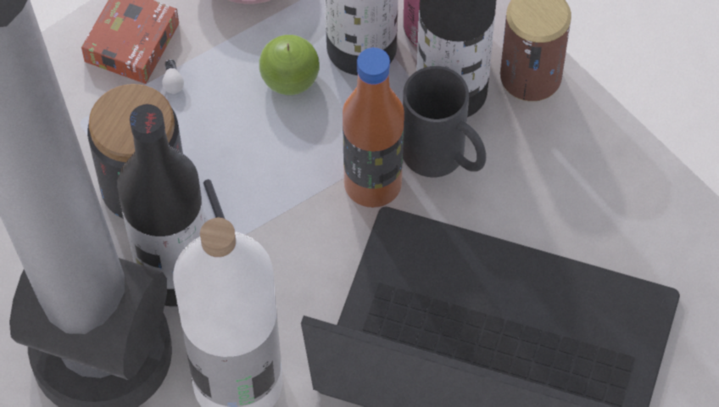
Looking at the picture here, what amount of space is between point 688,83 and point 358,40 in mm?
1069

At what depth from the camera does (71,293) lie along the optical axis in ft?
5.87

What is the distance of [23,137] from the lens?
1.52m

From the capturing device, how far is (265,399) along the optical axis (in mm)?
1963

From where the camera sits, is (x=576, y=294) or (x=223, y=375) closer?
(x=223, y=375)

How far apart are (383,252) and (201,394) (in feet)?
0.80

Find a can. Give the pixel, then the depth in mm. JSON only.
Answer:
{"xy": [534, 47], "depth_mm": 2064}

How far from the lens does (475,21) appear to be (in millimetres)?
1991

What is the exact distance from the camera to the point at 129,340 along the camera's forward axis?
1875 mm

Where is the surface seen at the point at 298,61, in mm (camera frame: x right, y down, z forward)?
(-64, -147, 2117)

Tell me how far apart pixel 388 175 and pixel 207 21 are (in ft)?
0.99

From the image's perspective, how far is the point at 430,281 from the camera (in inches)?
80.45

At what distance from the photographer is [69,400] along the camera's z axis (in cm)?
196.1

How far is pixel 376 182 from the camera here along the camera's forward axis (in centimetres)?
205.2

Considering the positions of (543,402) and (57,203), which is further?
(543,402)

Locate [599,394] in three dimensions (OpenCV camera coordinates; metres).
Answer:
(0.232, 0.185, 1.983)

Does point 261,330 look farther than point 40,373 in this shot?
No

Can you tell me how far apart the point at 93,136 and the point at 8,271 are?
0.18 m

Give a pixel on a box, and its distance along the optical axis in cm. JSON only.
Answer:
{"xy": [130, 37], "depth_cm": 216.3}
